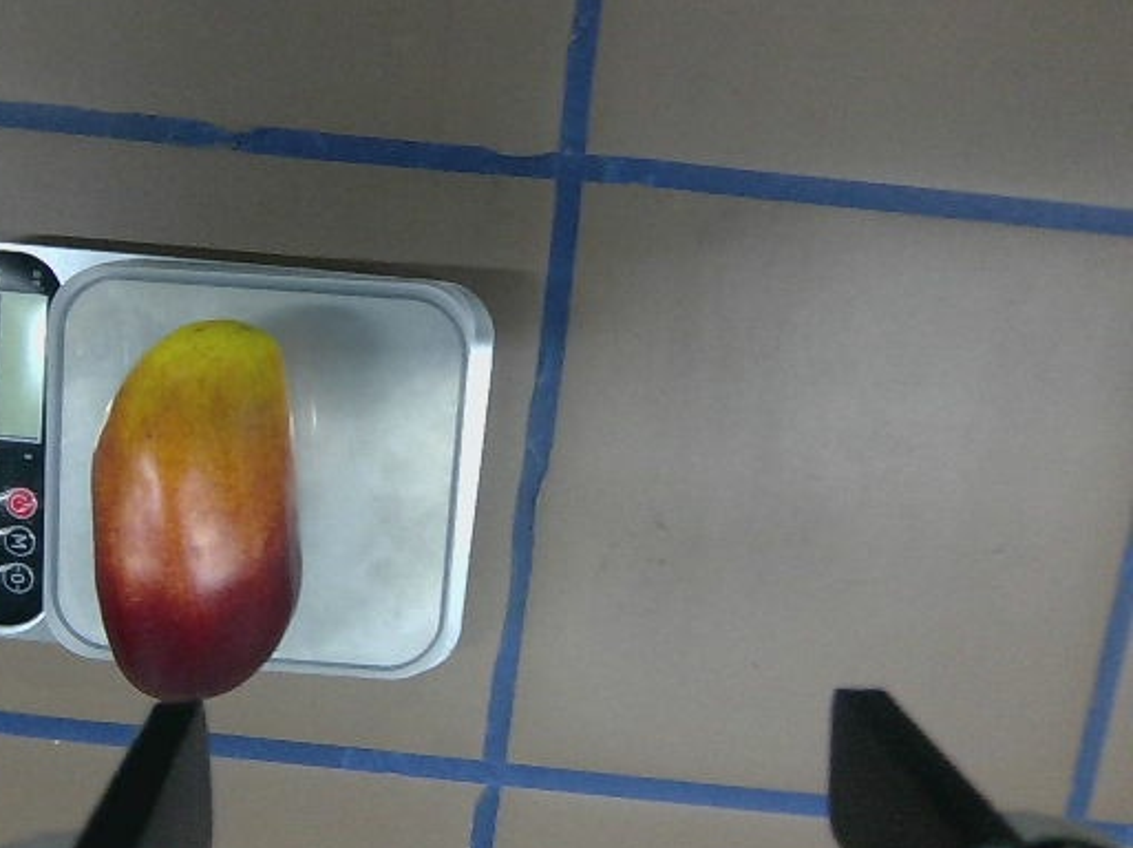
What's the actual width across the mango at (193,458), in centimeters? 5.9 cm
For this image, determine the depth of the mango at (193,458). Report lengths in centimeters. 29.6 cm
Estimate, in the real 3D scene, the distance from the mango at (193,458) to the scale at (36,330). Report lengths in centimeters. 11.0 cm
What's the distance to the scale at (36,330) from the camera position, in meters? 0.368 m
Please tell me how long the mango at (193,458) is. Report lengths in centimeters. 11.3 cm
